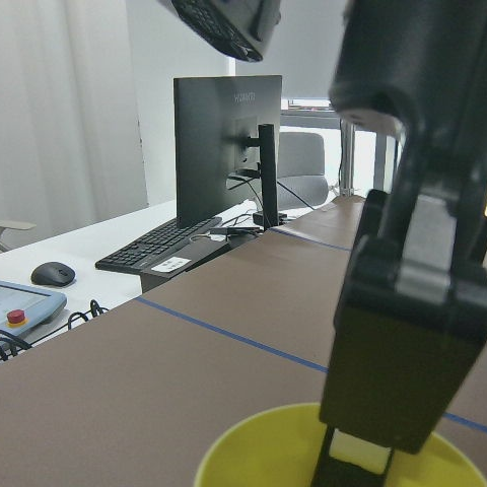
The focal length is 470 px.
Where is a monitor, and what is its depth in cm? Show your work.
Position in the image: (220, 112)
Opposite edges: (227, 77), (230, 206)
Size in the image = √((230 - 227)² + (206 - 77)²) = 129 px
Actual size ≈ 31.3 cm
Depth = focal length × actual size / size in the image = 470 × 31.3 / 129 = 114.0 cm
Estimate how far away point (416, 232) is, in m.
0.110
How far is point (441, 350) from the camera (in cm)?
10.2
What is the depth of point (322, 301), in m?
0.783
